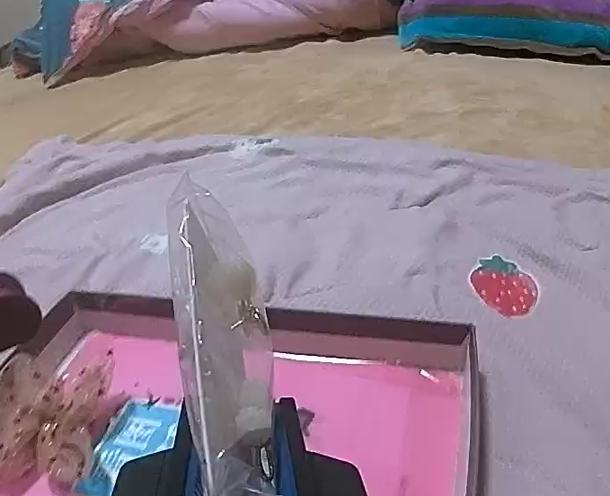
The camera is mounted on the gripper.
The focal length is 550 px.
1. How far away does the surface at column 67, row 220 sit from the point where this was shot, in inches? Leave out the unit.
22.1
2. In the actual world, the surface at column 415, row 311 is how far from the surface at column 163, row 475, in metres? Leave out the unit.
0.327
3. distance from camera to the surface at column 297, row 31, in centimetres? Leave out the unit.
122.5
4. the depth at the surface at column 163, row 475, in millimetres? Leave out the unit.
85
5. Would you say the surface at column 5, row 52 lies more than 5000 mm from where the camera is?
no
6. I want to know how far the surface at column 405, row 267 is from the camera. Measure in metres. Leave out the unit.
0.443
